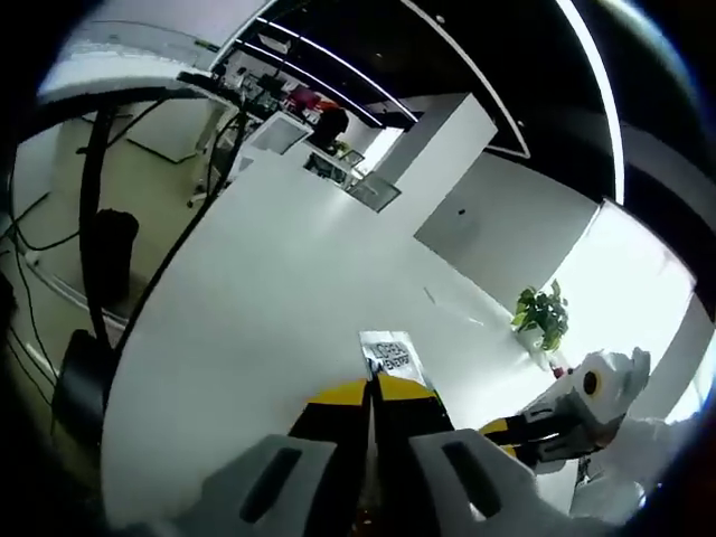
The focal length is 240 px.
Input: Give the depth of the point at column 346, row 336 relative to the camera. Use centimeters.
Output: 22cm
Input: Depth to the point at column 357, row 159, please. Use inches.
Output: 134in
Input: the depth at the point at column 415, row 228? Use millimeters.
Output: 3112mm
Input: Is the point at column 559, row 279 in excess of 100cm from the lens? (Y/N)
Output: Y
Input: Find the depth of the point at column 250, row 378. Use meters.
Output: 0.12m
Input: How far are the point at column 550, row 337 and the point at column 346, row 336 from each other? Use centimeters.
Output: 116cm
